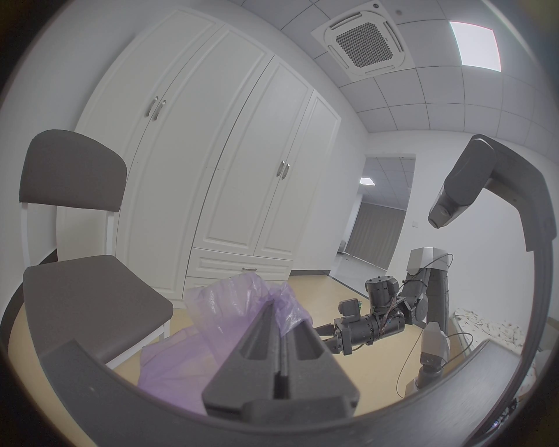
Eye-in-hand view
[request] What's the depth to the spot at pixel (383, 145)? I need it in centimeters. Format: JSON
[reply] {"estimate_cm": 222.3}
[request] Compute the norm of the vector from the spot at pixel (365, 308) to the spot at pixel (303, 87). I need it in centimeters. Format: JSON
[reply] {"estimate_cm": 240.7}
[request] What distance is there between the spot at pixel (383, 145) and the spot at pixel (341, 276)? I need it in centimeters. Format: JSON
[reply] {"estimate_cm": 269.0}
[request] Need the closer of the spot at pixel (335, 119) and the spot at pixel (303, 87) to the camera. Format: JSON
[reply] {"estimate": "spot at pixel (303, 87)"}
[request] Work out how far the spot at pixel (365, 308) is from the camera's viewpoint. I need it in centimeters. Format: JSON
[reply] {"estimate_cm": 161.8}
